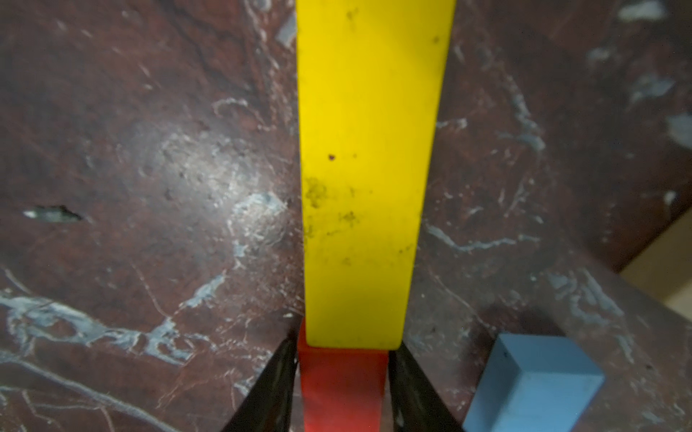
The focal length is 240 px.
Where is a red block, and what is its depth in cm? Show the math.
Position in the image: (343, 392)
Endpoints: (300, 376), (386, 376)
Span in the image = 386 - 300 = 86 px
Physical span: about 2.9 cm
Depth = focal length * physical span / span in the image = 240 * 2.9 / 86 = 8.1 cm
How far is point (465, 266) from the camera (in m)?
0.083
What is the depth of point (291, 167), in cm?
7.1
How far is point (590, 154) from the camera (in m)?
0.069
